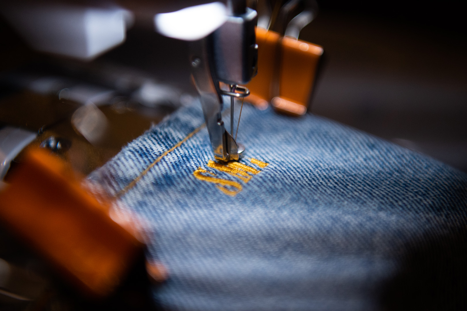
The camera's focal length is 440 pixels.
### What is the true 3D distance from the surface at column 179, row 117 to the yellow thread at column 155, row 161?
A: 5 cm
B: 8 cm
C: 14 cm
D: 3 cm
D

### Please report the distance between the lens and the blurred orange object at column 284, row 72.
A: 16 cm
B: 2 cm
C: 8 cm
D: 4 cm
A

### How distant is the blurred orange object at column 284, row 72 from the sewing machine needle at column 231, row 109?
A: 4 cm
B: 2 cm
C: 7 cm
A

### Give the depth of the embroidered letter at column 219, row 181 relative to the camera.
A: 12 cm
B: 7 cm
A

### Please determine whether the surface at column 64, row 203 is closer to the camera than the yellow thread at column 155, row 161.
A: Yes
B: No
A

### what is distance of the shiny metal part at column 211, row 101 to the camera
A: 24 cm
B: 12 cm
B

